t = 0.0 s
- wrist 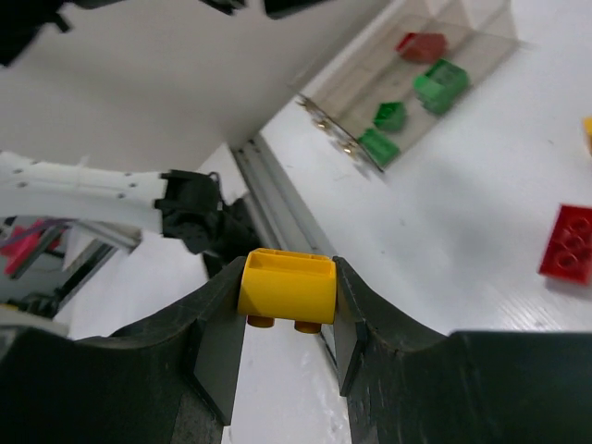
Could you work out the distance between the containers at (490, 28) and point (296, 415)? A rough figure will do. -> A straight line from the containers at (490, 28) to point (296, 415) would be 18 inches long.
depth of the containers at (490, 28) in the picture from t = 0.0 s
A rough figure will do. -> The z-distance from the camera to the containers at (490, 28) in the picture from t = 0.0 s is 16 inches.
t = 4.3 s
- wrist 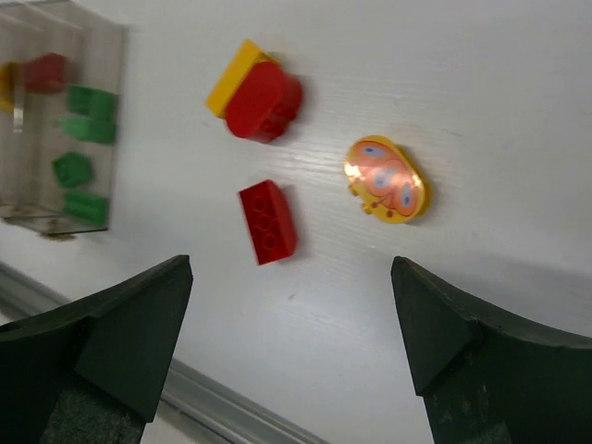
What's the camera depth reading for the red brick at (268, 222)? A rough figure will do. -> The distance between the camera and the red brick at (268, 222) comes out to 12 inches.
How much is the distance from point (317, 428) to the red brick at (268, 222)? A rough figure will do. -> The distance from point (317, 428) to the red brick at (268, 222) is 7 inches.
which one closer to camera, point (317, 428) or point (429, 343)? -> Comparing point (317, 428) and point (429, 343), the smaller distance from the camera belongs to point (429, 343).
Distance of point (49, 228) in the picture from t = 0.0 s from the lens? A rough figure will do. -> The distance between the camera and point (49, 228) in the picture from t = 0.0 s comes out to 47 inches.
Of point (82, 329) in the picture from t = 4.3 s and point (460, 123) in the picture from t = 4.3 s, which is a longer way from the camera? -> Comparing point (460, 123) in the picture from t = 4.3 s and point (82, 329) in the picture from t = 4.3 s, the more distant object is point (460, 123) in the picture from t = 4.3 s.
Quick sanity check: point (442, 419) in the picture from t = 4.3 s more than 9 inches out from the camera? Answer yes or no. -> no
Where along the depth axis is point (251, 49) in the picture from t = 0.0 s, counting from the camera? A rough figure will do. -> The range from the camera to point (251, 49) in the picture from t = 0.0 s is 26 inches.
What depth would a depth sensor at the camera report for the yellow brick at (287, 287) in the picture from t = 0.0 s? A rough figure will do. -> The camera is separated from the yellow brick at (287, 287) in the picture from t = 0.0 s by 5 inches.
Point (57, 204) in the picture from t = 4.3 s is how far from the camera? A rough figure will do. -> Along the camera's viewing axis, point (57, 204) in the picture from t = 4.3 s is 18 inches out.
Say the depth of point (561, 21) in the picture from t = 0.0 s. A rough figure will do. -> Judging by eye, point (561, 21) in the picture from t = 0.0 s is 16 inches from the camera.
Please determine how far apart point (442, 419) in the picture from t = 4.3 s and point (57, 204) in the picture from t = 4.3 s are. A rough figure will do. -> From point (442, 419) in the picture from t = 4.3 s to point (57, 204) in the picture from t = 4.3 s it is 19 inches.
